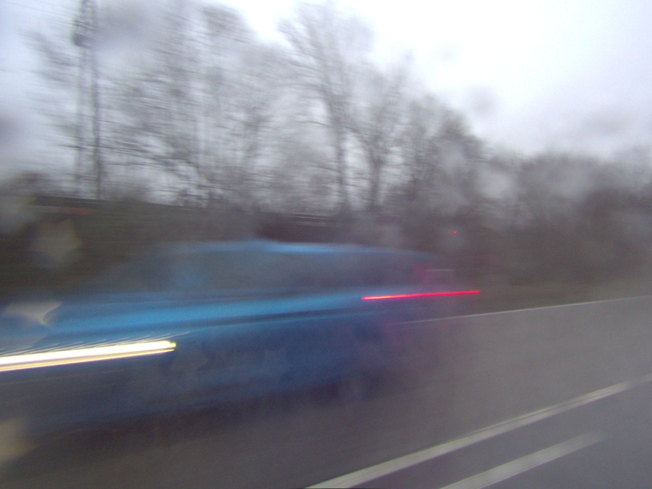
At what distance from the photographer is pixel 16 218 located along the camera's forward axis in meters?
9.75

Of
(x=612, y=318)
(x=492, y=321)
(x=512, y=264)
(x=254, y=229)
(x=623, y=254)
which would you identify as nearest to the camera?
(x=492, y=321)

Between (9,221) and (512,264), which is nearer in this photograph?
(9,221)

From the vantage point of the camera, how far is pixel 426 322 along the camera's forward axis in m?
4.27

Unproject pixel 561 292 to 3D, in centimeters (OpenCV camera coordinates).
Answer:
(785, 155, 1312)

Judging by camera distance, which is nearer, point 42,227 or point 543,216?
point 42,227

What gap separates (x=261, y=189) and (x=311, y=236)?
2275mm

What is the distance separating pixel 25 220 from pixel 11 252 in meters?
1.18

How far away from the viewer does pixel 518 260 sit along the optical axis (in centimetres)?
1762

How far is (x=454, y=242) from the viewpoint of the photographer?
17.5 m

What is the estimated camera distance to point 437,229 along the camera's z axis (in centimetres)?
2116

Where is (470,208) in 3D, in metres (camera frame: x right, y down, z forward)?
(7.26, -1.71, 19.93)

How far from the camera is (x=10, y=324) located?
8.25 meters

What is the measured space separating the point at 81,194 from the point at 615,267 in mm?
27216

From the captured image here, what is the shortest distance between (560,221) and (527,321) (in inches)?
723

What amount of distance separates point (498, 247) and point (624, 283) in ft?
16.7

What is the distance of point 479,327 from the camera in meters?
4.71

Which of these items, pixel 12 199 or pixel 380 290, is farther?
pixel 12 199

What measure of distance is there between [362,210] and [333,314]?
49.6ft

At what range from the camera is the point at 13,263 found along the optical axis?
29.3 ft

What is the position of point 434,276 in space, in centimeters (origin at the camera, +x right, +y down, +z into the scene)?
(120, 34, 438)

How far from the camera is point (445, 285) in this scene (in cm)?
450

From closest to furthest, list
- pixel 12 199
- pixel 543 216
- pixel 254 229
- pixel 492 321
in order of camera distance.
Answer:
1. pixel 492 321
2. pixel 12 199
3. pixel 254 229
4. pixel 543 216
